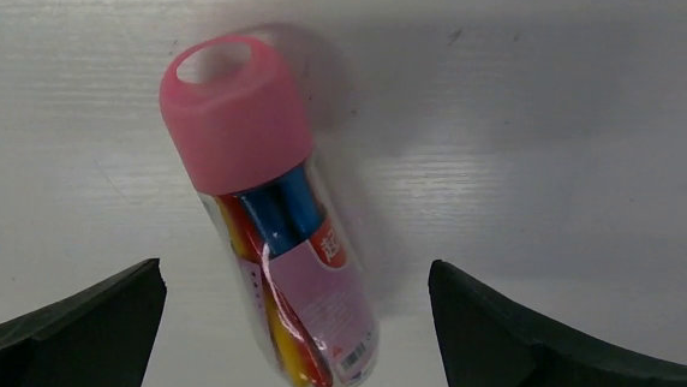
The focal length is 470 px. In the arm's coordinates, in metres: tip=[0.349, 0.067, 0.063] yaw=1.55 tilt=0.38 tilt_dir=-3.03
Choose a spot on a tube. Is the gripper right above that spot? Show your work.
Tube: at (273, 215)
Spot straight below the gripper: (297, 253)
Gap right in the picture: about -0.008 m
Gap up in the picture: about 0.013 m
Picture right, in the arm's axes = (cos(yaw), sin(yaw)) = (cos(1.55), sin(1.55)) = (0.021, 1.000)
Picture up, in the arm's axes = (-sin(yaw), cos(yaw)) = (-1.000, 0.021)
Move = gap right * picture right + gap up * picture up = -0.008 * (0.021, 1.000) + 0.013 * (-1.000, 0.021) = (-0.013, -0.008) m
New position = tip + move = (0.349, 0.067) + (-0.013, -0.008) = (0.336, 0.059) m
Distance to move = sqrt((-0.013)^2 + (-0.008)^2) = 0.015 m
Lined up (within 0.02 m)? 0.015 < 0.02, so yes
